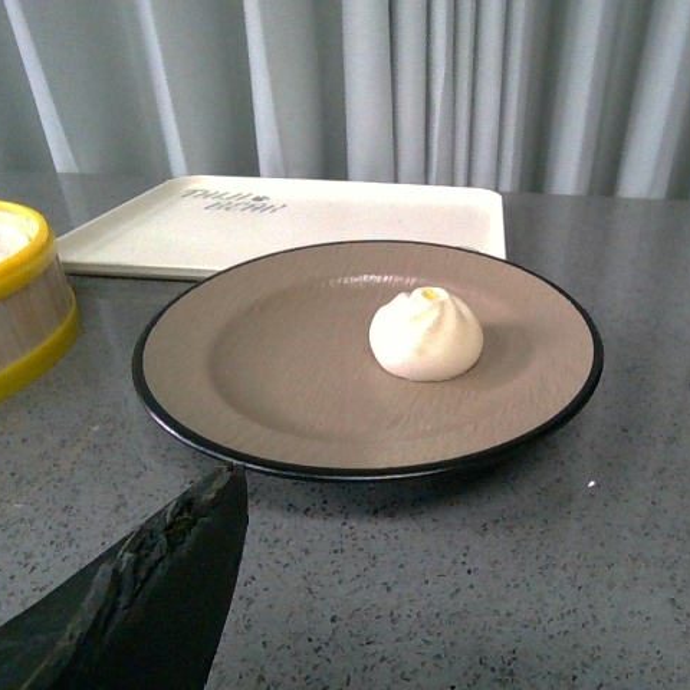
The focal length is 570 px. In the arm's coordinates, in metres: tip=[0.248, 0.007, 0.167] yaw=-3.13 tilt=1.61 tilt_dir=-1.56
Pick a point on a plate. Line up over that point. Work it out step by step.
Plate: pixel (262, 388)
Going straight down, the gripper lands: below the image
Gap right in the image ≈ -0.088 m
Gap up in the image ≈ 0.161 m
Image right, in the arm's axes = (cos(yaw), sin(yaw)) = (cos(-3.13), sin(-3.13)) = (-1.000, -0.012)
Image up, in the arm's axes = (-sin(yaw), cos(yaw)) = (0.012, -1.000)
Move = gap right · image right + gap up · image up = -0.088 · (-1.000, -0.012) + 0.161 · (0.012, -1.000) = (0.090, -0.160) m
Goal = tip + move = (0.248, 0.007) + (0.090, -0.160) = (0.338, -0.153) m
Length of the move = √(0.090² + (-0.160)²) = 0.184 m
Lined up before the move (within 0.02 m)? 0.184 ≥ 0.02, so no
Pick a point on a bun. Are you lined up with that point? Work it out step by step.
Bun: pixel (426, 332)
Going straight down, the gripper lands: below the image
Gap right in the image ≈ -0.007 m
Gap up in the image ≈ 0.169 m
Image right, in the arm's axes = (cos(yaw), sin(yaw)) = (cos(-3.13), sin(-3.13)) = (-1.000, -0.012)
Image up, in the arm's axes = (-sin(yaw), cos(yaw)) = (0.012, -1.000)
Move = gap right · image right + gap up · image up = -0.007 · (-1.000, -0.012) + 0.169 · (0.012, -1.000) = (0.009, -0.169) m
Goal = tip + move = (0.248, 0.007) + (0.009, -0.169) = (0.257, -0.162) m
Length of the move = √(0.009² + (-0.169)²) = 0.169 m
Lined up (within 0.02 m)? 0.169 ≥ 0.02, so no
